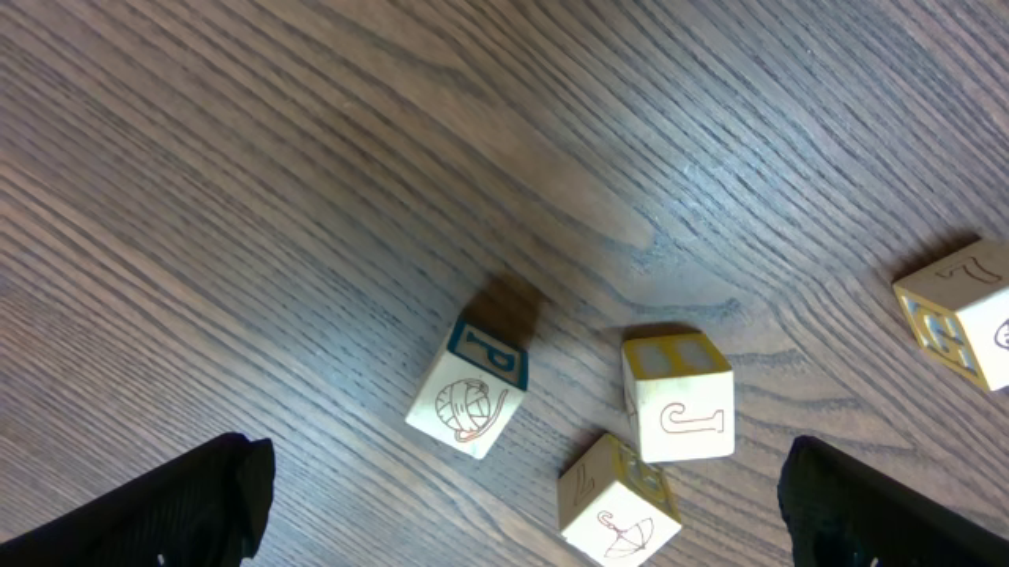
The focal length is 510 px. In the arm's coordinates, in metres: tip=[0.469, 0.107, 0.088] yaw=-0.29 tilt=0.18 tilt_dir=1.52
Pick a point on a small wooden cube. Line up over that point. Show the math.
Small wooden cube: at (618, 514)
Where the gripper would land: (515, 305)
Offset right in the image ~ 0.037 m
Offset up in the image ~ -0.065 m
Image right, in the arm's axes = (cos(yaw), sin(yaw)) = (cos(-0.29), sin(-0.29)) = (0.958, -0.286)
Image up, in the arm's axes = (-sin(yaw), cos(yaw)) = (0.286, 0.958)
Move = offset right * image right + offset up * image up = 0.037 * (0.958, -0.286) + (-0.065) * (0.286, 0.958) = (0.017, -0.073) m
New position = tip + move = (0.469, 0.107) + (0.017, -0.073) = (0.486, 0.034) m
Distance to move = sqrt(0.017**2 + (-0.073)**2) = 0.075 m
Lined up already (within 0.02 m)? 0.075 >= 0.02, so no
